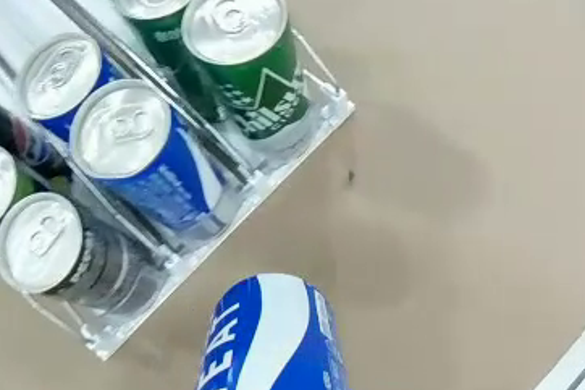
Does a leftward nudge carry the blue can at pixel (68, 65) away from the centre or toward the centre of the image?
away from the centre
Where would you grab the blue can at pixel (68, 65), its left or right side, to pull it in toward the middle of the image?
right
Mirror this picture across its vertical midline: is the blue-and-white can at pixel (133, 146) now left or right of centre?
right
